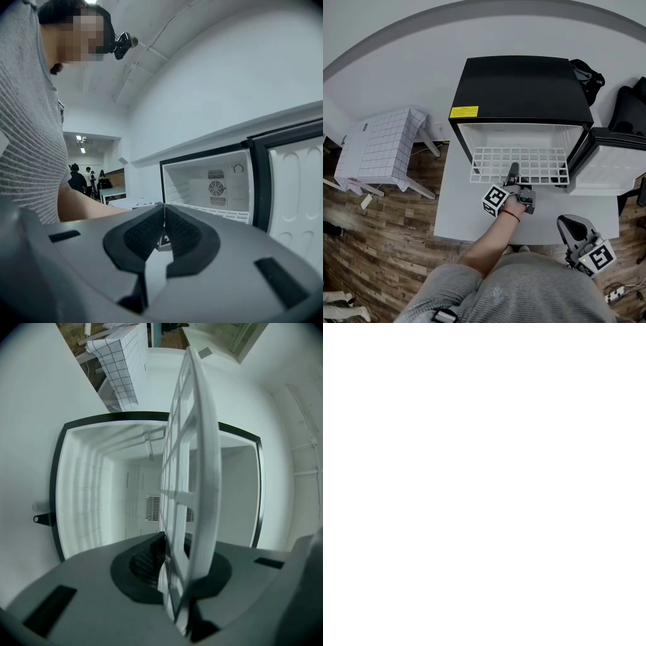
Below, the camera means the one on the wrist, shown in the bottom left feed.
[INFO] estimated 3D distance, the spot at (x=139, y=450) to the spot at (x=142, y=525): 0.261m.
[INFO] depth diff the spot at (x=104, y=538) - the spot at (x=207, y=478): 0.255m.
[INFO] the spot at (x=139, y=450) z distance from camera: 0.251m.
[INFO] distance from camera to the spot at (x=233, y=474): 0.213m.
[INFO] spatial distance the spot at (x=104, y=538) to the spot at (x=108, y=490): 0.179m.
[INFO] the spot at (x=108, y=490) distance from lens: 0.329m.
